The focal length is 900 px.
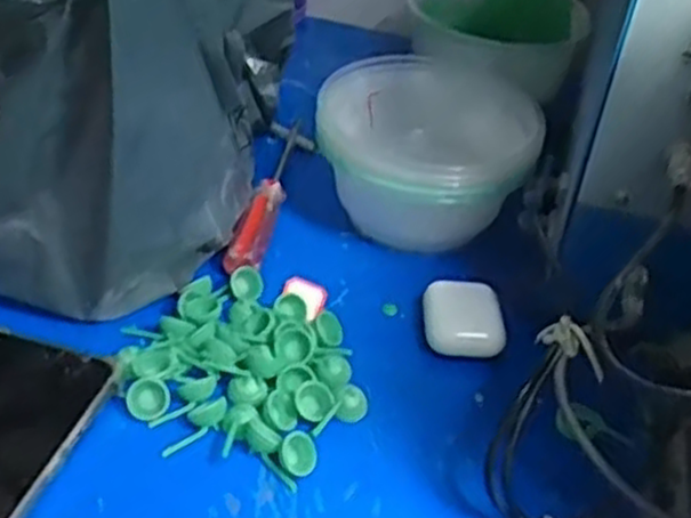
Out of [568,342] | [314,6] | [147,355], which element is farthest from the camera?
[314,6]

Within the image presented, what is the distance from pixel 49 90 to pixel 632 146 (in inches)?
10.83

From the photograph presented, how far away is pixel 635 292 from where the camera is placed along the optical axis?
46.0 centimetres

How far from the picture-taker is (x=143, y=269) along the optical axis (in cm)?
46.7

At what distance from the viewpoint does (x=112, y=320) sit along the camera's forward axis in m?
0.49

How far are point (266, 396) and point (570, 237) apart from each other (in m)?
0.18

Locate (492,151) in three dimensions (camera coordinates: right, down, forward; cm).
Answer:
(9.1, -6.7, 55.6)

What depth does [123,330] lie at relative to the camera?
483 millimetres

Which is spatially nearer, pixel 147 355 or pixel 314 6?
pixel 147 355

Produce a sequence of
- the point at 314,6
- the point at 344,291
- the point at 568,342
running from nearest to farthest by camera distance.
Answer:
the point at 568,342 → the point at 344,291 → the point at 314,6

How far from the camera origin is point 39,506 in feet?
1.27

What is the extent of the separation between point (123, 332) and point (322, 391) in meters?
0.12

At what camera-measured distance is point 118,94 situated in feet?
1.27

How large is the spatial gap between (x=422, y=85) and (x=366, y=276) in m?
0.14

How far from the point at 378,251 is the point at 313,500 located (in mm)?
196

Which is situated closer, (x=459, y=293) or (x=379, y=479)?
(x=379, y=479)

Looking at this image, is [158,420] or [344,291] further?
[344,291]

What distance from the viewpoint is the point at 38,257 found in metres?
0.46

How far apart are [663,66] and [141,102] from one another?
0.24 metres

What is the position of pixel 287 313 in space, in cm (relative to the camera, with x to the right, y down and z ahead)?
(-3.2, 3.0, 49.6)

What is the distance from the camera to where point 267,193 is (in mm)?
569

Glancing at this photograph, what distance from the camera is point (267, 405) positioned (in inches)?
17.27

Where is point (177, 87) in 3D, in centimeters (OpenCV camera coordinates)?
(-8.2, -8.3, 44.0)
